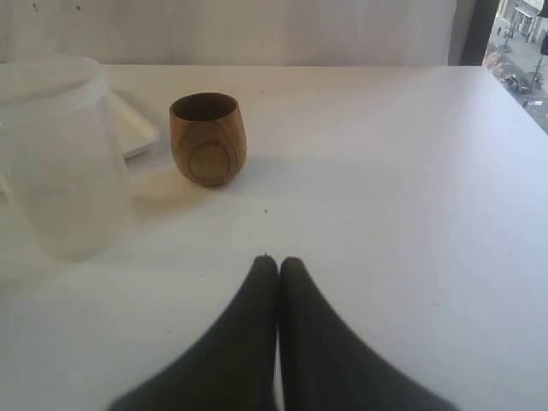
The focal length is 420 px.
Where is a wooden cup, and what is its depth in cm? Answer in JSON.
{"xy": [208, 133], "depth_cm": 41.6}
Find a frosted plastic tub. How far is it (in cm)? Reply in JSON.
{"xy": [62, 162], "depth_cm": 31.8}
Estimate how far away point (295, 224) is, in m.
0.409
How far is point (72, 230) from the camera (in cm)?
35.6
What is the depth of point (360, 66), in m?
0.772
